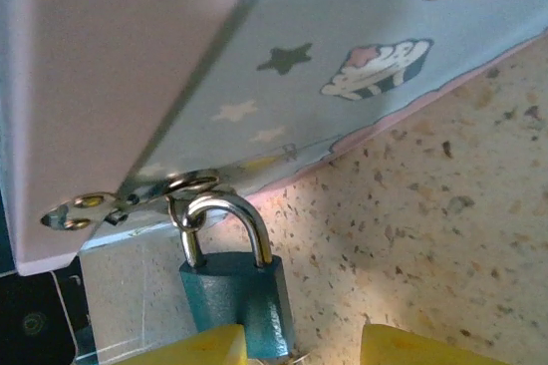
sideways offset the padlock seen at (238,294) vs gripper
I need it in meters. For the padlock seen at (238,294): 0.015 meters left.
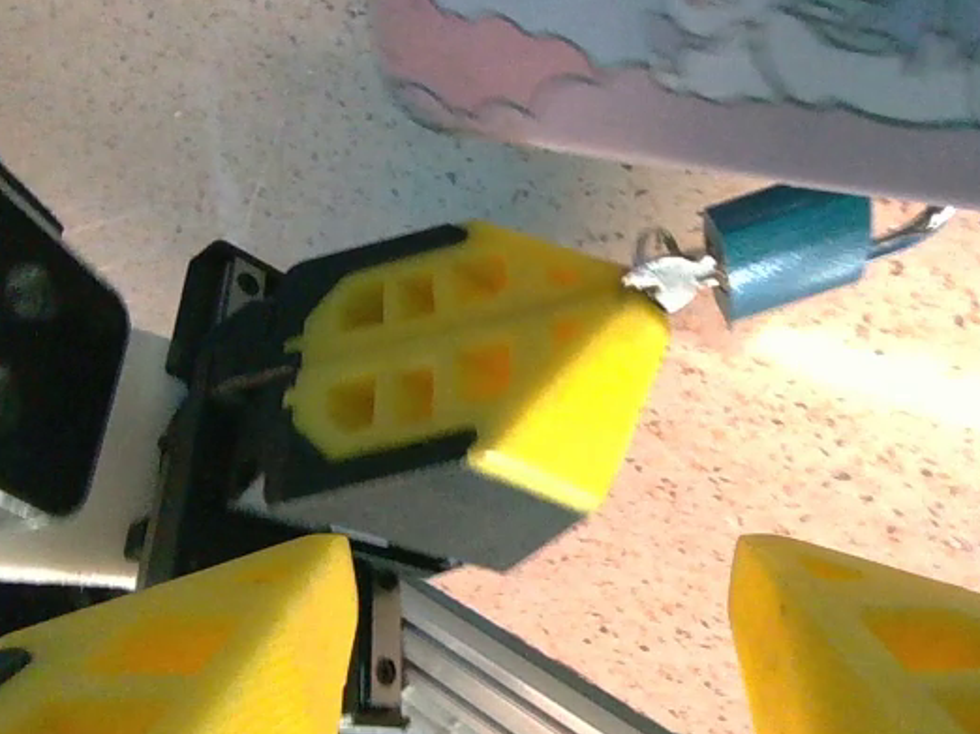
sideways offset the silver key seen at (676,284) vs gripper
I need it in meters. For the silver key seen at (676,284): 0.023 meters right.
